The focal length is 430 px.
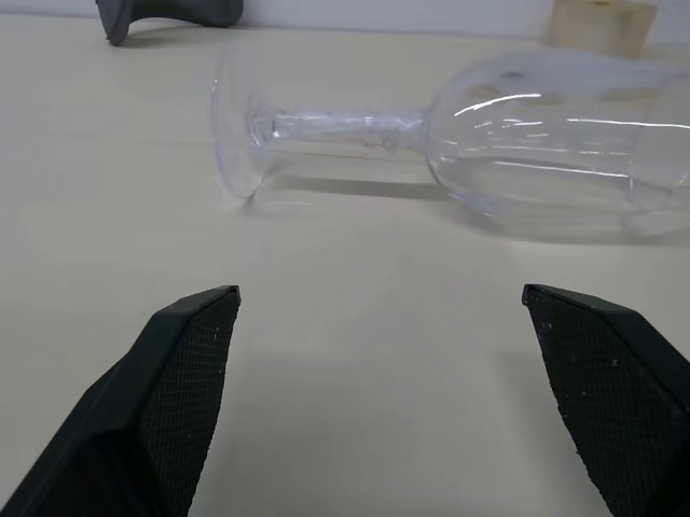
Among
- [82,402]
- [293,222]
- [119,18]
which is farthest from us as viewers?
[119,18]

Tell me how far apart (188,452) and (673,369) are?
3.00 inches

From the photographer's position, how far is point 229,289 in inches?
3.79

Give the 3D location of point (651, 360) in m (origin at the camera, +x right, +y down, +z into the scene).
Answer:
(0.048, 0.016, 0.064)

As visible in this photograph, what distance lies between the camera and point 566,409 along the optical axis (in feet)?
0.27

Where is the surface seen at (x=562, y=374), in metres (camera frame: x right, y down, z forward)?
(0.045, 0.023, 0.085)

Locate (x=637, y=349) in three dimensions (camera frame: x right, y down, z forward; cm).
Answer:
(4.7, 1.4, 6.7)

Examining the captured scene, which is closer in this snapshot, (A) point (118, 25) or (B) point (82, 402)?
(B) point (82, 402)

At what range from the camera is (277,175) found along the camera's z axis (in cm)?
23.4

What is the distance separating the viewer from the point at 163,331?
71 mm

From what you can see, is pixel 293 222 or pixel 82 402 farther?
pixel 293 222

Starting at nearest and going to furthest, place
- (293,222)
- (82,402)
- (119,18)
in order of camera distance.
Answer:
1. (82,402)
2. (293,222)
3. (119,18)

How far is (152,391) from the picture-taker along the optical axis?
60 mm

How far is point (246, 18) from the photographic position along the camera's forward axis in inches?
22.66

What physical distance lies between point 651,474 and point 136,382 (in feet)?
0.25

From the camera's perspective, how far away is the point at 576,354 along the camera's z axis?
0.08 meters

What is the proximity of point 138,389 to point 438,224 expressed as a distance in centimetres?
16.6

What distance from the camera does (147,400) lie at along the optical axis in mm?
58

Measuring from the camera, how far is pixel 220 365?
0.09 m

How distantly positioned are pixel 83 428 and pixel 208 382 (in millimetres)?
25

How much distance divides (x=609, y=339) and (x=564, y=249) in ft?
0.44
